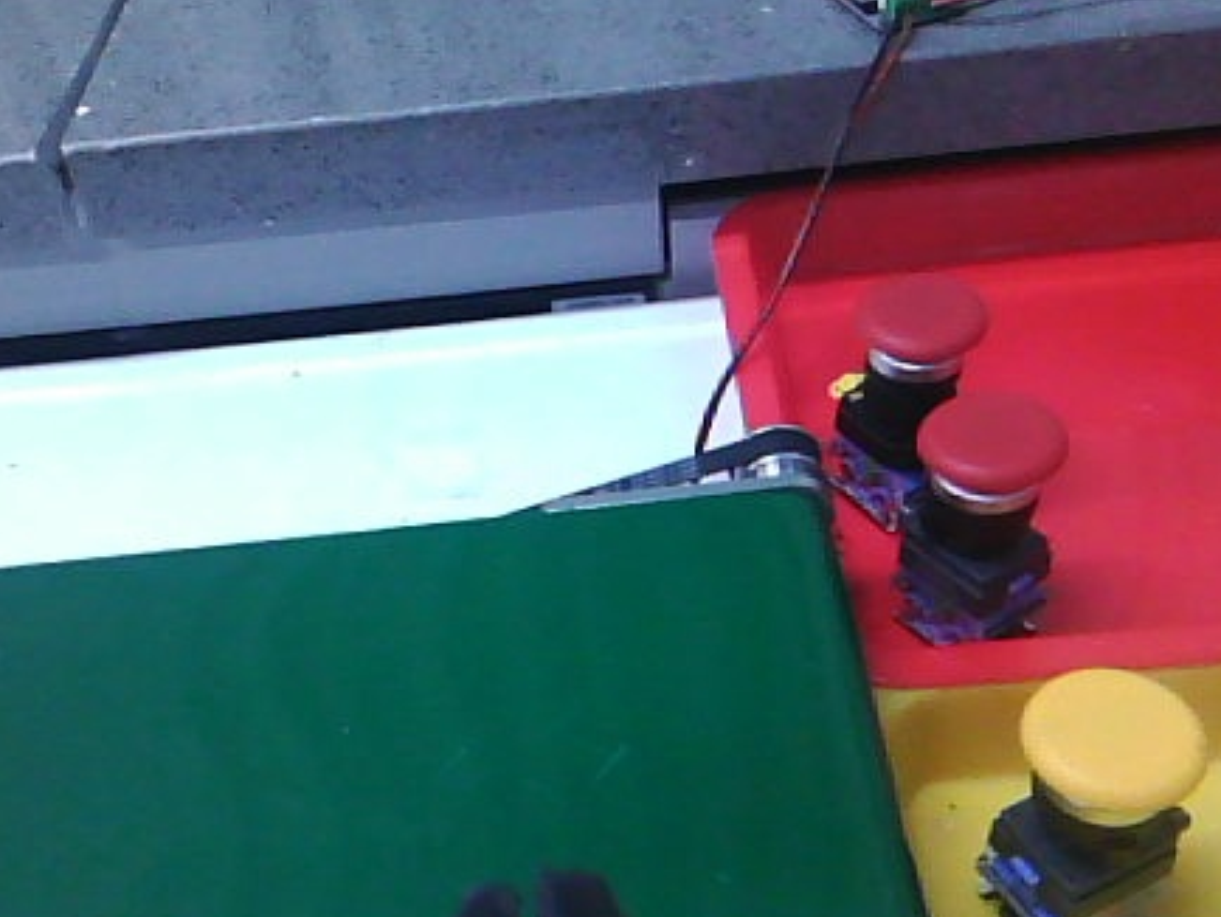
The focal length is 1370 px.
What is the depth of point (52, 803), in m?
0.34
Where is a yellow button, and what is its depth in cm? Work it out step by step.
Location: (1112, 741)
Edge pixels: (1052, 681), (1174, 802)
Apparent size = sqrt((1174 - 1052)^2 + (802 - 681)^2) = 172 px
Actual size ≈ 3.5 cm
Depth = focal length * actual size / apparent size = 1370 * 3.5 / 172 = 27.9 cm
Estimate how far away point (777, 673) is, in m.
0.33
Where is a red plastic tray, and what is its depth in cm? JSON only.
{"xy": [1213, 305], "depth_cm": 50.8}
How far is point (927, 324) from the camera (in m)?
0.40
